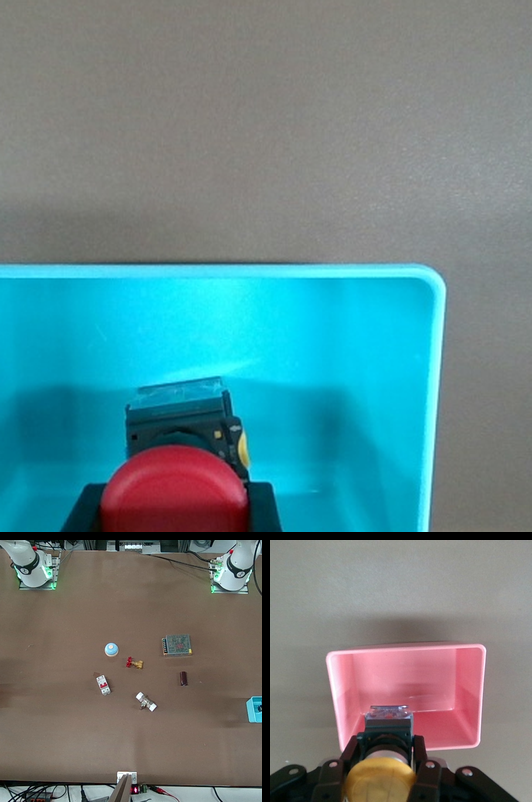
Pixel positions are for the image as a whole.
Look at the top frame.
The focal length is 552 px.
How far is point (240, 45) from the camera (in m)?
0.192
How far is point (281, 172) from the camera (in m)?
0.200
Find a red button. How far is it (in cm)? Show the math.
Location: (176, 518)
Edge pixels: (100, 516), (247, 516)
Size in the image = 247 − 100 = 147 px
Real size ≈ 3.8 cm
Distance = focal length × real size ÷ size in the image = 552 × 3.8 ÷ 147 = 14.3 cm
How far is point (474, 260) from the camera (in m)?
0.207
